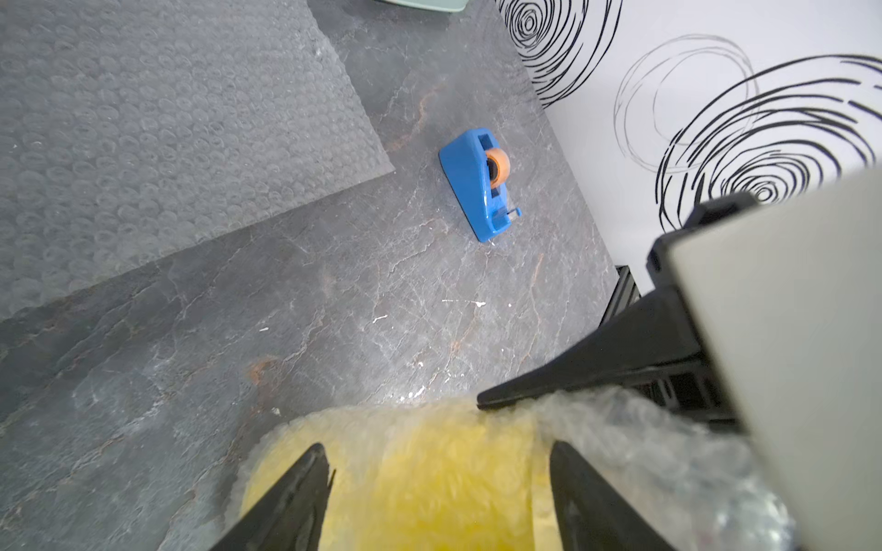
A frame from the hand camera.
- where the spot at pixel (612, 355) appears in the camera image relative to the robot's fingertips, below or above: Above.
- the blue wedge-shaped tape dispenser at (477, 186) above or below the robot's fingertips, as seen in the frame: Above.
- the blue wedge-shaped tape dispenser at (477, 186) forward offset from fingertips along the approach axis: 29.8 cm.
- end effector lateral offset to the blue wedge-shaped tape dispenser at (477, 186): Right: 4.6 cm.
